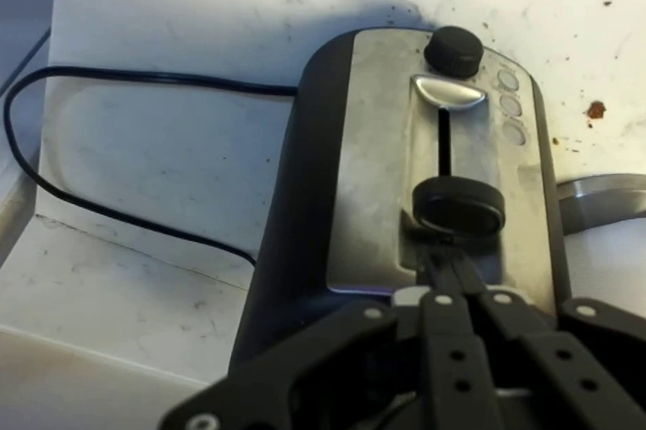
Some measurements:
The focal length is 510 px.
Question: First claim: the paper towel roll at (627, 273) is nearer the camera than the round black knob at (454, 50). Second claim: the round black knob at (454, 50) is nearer the camera than the paper towel roll at (627, 273). Which is true, the first claim or the second claim?
Answer: the second claim

Question: Where would you grab the paper towel roll at (627, 273), its right or left side, to pull it out toward the nearest side edge of the image?
Answer: right

Question: Suppose wrapping paper unrolled sideways across the frame reached the paper towel roll at (627, 273) first and the round black knob at (454, 50) second. Which edge, left or right, did it start at?
Answer: right

Question: Pushing the round black knob at (454, 50) rightward: does that bring it nearer the image centre?
Answer: no

